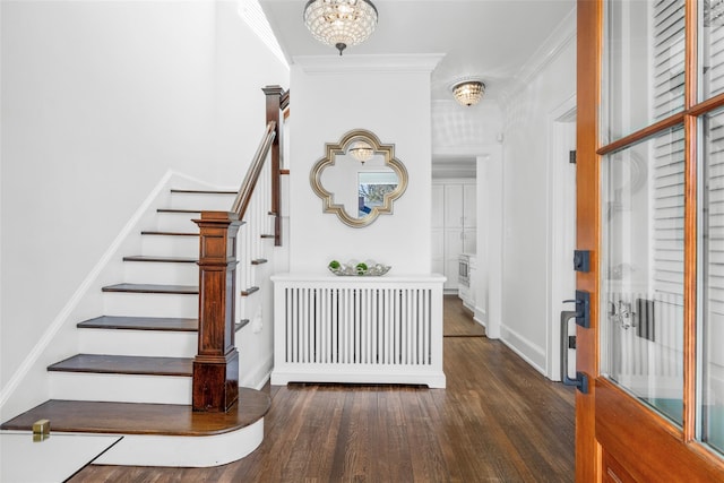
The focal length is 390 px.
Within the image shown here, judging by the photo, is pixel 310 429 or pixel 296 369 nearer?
pixel 310 429

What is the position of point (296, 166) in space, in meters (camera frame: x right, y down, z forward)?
(-0.54, -0.62, 3.29)

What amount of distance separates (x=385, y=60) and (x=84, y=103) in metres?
2.11

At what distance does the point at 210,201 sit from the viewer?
12.2 feet

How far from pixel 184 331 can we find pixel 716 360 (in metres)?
2.27

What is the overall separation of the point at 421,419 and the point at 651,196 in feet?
6.44

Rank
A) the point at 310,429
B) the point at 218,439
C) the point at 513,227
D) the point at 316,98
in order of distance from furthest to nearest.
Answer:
1. the point at 513,227
2. the point at 316,98
3. the point at 310,429
4. the point at 218,439

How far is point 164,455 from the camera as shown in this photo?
182 cm

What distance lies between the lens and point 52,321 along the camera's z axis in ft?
6.86

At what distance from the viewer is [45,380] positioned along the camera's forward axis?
2.01 m

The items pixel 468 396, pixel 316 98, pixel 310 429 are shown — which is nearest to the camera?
pixel 310 429

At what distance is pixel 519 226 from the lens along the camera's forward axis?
12.1 ft

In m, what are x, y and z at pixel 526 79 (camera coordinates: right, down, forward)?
(1.43, -1.40, 3.43)

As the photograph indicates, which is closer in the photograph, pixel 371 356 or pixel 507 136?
pixel 371 356

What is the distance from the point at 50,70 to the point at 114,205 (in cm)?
88

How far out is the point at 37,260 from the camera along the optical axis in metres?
2.00

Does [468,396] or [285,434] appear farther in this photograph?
[468,396]

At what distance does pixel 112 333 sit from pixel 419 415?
186 cm

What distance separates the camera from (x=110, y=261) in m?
2.59

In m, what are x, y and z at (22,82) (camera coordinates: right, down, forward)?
(-1.65, -0.77, 1.91)

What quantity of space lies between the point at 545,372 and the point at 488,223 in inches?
67.4

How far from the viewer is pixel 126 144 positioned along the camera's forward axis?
9.29ft

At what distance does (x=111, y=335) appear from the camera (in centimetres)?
226
